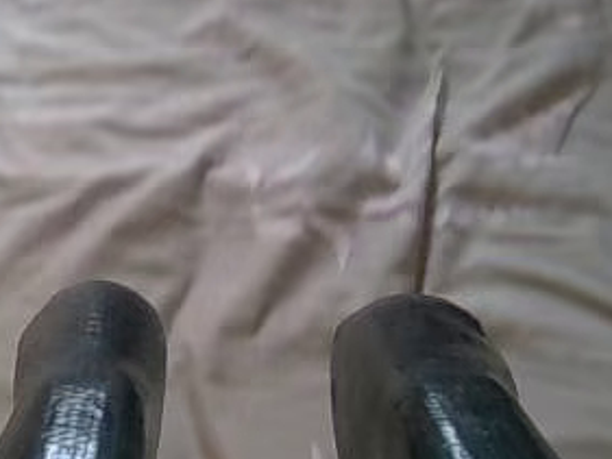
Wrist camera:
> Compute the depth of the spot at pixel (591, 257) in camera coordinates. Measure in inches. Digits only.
20.3
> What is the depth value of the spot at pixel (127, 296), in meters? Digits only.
0.095
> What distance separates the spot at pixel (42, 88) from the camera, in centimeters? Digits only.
59.4
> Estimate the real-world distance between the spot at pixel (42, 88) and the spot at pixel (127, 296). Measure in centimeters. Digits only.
53.6
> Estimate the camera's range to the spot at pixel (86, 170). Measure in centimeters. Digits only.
54.7
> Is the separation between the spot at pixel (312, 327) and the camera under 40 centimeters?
nope
